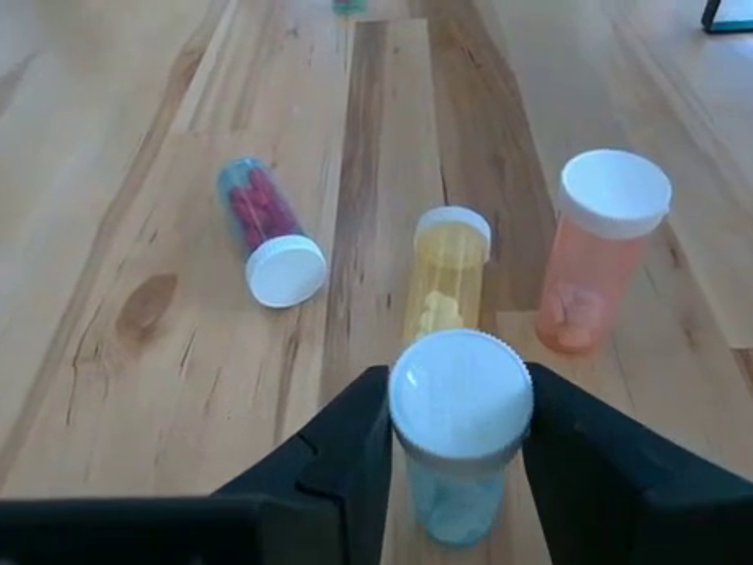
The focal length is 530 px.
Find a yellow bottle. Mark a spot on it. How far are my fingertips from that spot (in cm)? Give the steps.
Where the fingertips would meet: pixel (462, 387), depth ≈ 10.9 cm
Yellow bottle: pixel (442, 282), depth ≈ 18.2 cm
Forward = object depth − fingertip depth = 18.2 − 10.9 = 7.3 cm
Right of the fingertips ≈ 0.0 cm
Down from the fingertips ≈ -2.3 cm
Straight-line distance = √(forward² + right² + down²) = √(7.3² + 0.0² + (-2.3)²) = 7.7 cm
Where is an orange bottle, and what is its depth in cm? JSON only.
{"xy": [598, 246], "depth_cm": 13.3}
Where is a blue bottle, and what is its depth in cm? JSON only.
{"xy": [459, 429], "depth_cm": 8.7}
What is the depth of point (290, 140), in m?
0.251
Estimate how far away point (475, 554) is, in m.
0.134
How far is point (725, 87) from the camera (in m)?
0.268
